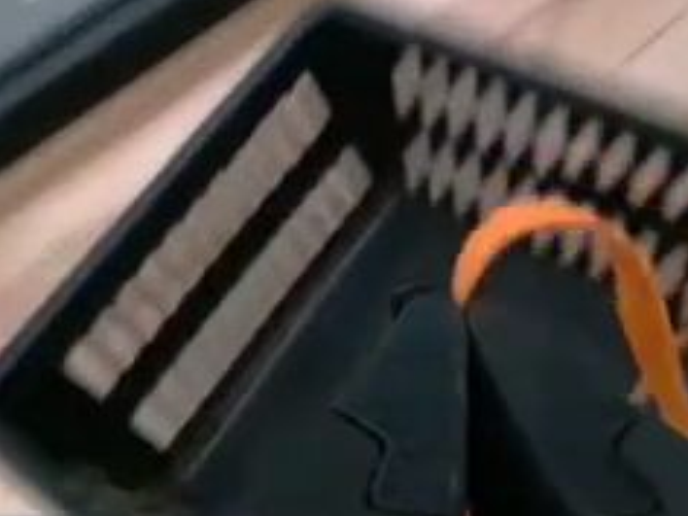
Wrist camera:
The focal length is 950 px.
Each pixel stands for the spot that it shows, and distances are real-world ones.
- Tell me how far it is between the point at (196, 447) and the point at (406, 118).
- ~8.6 centimetres.
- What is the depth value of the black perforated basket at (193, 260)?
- ~19.6 centimetres.
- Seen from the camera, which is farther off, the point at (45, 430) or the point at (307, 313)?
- The point at (307, 313).
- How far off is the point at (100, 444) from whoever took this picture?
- ~19.4 centimetres.
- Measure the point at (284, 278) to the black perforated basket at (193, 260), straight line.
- ~2.8 centimetres.
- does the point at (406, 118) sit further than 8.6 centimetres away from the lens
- Yes.
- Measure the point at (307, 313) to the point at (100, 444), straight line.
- ~5.5 centimetres.
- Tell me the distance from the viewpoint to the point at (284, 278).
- ~21.8 centimetres.
